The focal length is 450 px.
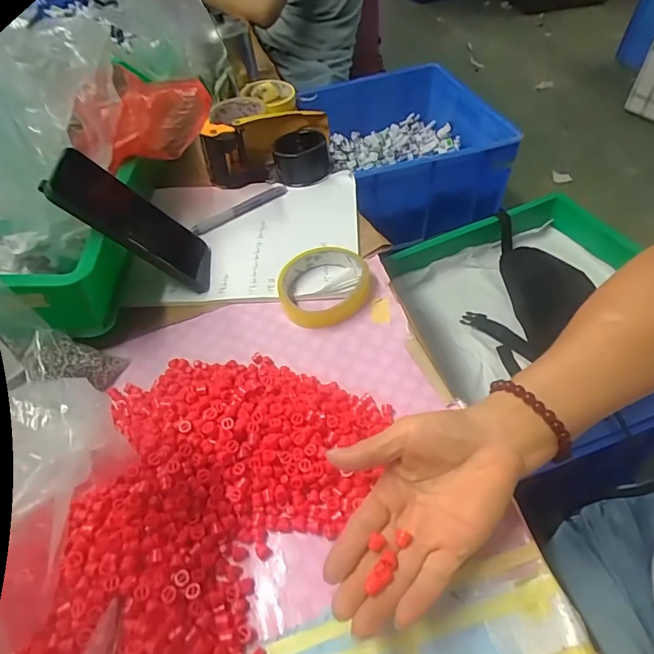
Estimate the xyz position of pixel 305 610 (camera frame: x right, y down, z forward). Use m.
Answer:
(-0.014, 0.184, 0.290)

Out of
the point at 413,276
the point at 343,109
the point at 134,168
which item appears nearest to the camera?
the point at 134,168

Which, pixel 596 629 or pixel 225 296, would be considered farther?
pixel 225 296

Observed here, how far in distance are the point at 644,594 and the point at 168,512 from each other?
344mm

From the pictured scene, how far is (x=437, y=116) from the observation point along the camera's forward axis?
1.24 m

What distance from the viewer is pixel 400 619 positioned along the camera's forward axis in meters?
0.24

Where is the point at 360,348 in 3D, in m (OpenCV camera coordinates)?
(0.031, 0.020, 0.414)

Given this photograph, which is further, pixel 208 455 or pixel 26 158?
pixel 26 158

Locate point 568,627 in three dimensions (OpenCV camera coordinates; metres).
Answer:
(0.146, 0.181, 0.269)

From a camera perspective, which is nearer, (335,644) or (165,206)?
(335,644)

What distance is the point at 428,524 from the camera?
0.882 ft

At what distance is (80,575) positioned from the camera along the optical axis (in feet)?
0.94

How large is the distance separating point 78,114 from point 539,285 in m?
0.71

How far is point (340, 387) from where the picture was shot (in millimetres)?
393

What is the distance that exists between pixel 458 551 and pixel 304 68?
4.829ft

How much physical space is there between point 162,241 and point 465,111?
3.137 ft

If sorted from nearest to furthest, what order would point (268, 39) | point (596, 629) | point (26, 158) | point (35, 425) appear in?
point (35, 425)
point (596, 629)
point (26, 158)
point (268, 39)

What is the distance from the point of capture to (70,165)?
1.417ft

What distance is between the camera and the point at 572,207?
926 millimetres

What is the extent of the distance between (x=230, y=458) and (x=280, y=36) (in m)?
1.50

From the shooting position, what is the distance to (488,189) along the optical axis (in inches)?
40.84

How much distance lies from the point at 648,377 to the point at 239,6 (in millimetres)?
1725

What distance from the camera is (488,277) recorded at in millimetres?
895
